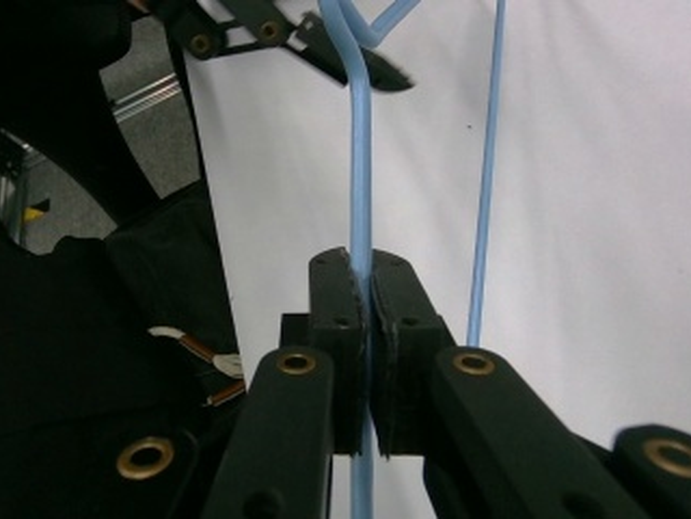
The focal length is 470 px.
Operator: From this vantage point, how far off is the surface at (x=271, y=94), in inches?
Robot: 12.1
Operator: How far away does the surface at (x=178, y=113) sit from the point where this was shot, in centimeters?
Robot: 137.7
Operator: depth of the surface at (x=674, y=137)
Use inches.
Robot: 8.9
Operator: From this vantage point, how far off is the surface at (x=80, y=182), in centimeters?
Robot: 49.3
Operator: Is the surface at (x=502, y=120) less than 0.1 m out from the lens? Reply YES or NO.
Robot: NO
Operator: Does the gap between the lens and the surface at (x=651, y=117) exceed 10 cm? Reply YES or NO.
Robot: YES
